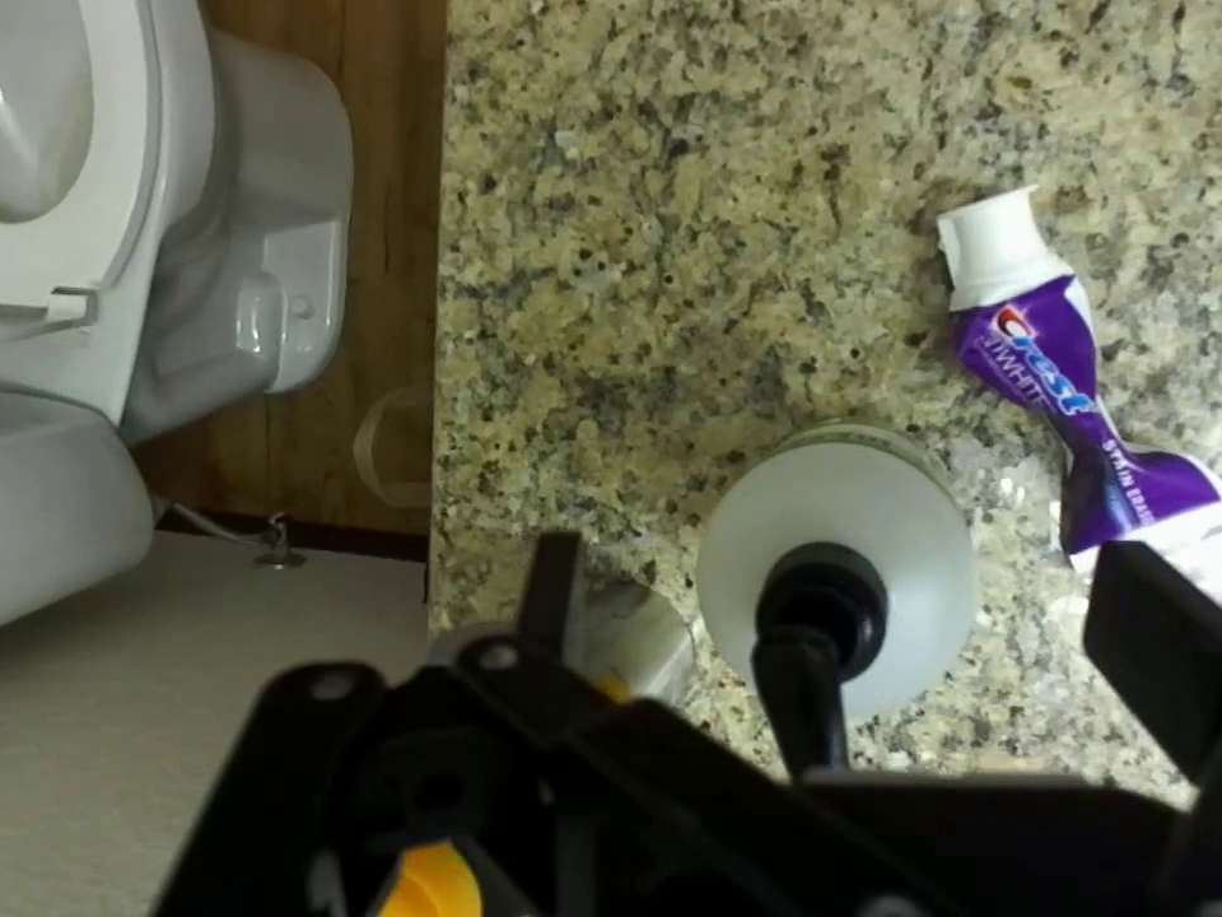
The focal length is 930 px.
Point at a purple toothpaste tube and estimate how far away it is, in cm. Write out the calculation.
Location: (1046, 357)
Edges: (967, 205), (1145, 526)
Apparent size = sqrt((1145 - 967)**2 + (526 - 205)**2) = 367 px
Actual size ~ 11.2 cm
Distance from the camera = focal length * actual size / apparent size = 930 * 11.2 / 367 = 28.4 cm
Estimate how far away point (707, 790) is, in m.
0.09
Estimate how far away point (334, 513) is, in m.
1.35
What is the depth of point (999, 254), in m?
0.28
